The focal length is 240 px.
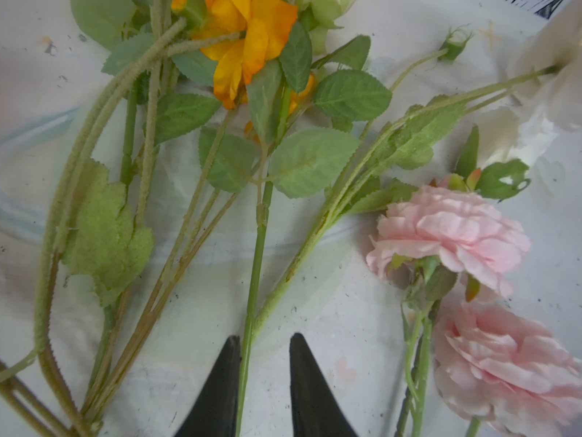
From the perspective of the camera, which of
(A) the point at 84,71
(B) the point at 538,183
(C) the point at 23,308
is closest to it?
(C) the point at 23,308

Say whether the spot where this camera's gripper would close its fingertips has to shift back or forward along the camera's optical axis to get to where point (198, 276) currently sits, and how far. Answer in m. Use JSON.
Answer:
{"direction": "forward", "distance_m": 0.050}

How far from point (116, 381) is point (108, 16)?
0.195 metres

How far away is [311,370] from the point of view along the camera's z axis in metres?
0.076

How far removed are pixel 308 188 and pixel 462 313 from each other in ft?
0.422

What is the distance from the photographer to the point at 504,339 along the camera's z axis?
151 millimetres

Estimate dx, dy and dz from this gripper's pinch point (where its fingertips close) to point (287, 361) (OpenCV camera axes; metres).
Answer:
(0.008, 0.034, 0.059)

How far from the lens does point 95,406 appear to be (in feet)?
0.358

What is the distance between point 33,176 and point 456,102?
256 mm

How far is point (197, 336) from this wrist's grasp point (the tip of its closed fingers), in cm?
6.5

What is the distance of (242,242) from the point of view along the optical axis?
0.156 meters

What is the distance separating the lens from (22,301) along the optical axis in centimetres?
11.6

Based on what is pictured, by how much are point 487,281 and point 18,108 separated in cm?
27.0

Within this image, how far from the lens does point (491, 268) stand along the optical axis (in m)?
0.131

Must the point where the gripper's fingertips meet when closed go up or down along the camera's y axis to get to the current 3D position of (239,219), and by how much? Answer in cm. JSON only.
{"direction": "up", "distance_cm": 4.7}

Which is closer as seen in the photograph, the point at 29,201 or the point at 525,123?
the point at 29,201

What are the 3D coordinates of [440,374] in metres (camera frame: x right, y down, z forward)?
(0.095, 0.093, 0.171)

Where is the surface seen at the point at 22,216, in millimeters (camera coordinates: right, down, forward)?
(-150, -1, 121)

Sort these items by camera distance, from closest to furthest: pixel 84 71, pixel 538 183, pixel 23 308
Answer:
pixel 23 308
pixel 84 71
pixel 538 183

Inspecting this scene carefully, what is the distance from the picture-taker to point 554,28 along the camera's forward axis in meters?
0.145

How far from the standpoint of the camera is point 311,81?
0.157 meters

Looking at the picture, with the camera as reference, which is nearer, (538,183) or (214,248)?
(214,248)

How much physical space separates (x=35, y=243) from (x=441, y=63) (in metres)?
0.331

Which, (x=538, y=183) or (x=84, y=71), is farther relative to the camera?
(x=538, y=183)

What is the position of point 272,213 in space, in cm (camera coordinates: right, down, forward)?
(-1.3, -0.3, 16.5)

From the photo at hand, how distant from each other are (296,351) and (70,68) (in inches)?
7.90

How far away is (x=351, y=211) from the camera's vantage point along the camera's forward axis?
173 millimetres
